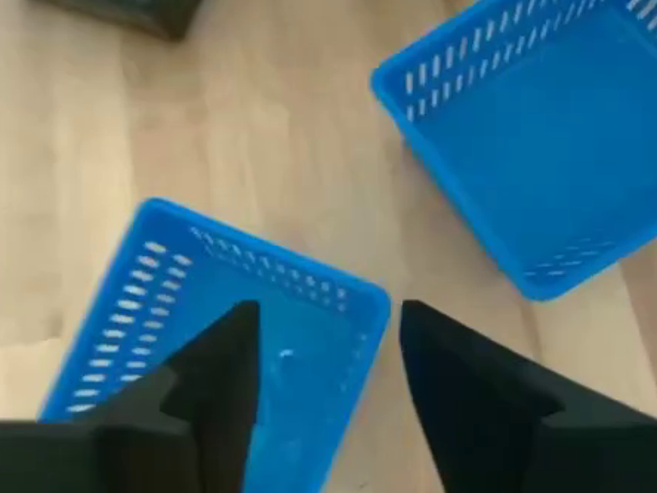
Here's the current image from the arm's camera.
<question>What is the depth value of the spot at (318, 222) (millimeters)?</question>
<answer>246 millimeters</answer>
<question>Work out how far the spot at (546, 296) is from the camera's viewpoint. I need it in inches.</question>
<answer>7 inches</answer>
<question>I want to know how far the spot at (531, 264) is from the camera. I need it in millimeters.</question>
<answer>230 millimeters</answer>
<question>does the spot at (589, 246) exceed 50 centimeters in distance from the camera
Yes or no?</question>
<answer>no</answer>
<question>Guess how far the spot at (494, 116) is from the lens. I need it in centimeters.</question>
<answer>25 centimeters</answer>
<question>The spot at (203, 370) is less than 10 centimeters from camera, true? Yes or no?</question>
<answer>yes</answer>
